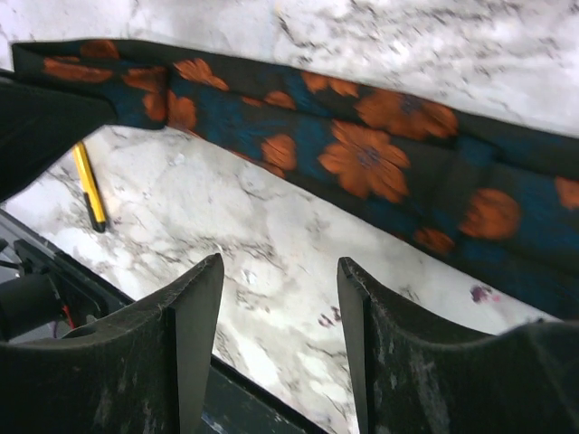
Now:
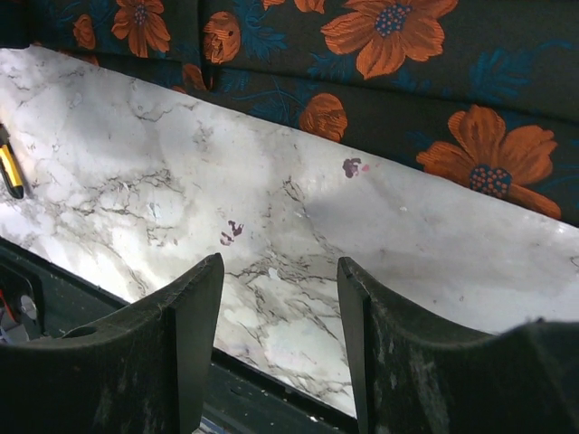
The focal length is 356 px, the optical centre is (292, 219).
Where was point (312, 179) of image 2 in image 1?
[434, 294]
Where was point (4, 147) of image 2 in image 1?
[90, 181]
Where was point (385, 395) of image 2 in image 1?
on the gripper
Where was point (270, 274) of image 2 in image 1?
hidden
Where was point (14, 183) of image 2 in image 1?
[98, 218]
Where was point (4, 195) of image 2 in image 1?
[81, 222]
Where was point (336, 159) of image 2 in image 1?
[462, 283]
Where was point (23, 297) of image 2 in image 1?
[89, 316]
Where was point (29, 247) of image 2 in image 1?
[100, 273]
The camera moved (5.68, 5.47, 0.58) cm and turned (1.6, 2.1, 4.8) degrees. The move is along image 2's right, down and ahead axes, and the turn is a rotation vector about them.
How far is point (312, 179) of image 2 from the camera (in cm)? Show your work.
In image 1: (434, 294)
Lens distortion: small
With the camera's turn undone = (434, 294) rotated by (-1.6, -2.1, -4.8) degrees = (426, 292)
Shift in x = 426 - 312 = 114 px
Pixels from centre = 426 - 292 = 134 px
Depth = (focal length * move right - pixels from centre * move ahead) / shift = (356 * 5.68 - 134 * 0.58) / 114 = (2022.08 - 77.72) / 114 = 1944.36 / 114 = 17.1 cm
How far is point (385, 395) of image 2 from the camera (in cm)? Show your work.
In image 1: it moves with the camera, so can't triangulate
Estimated depth ≈ 7.2 cm
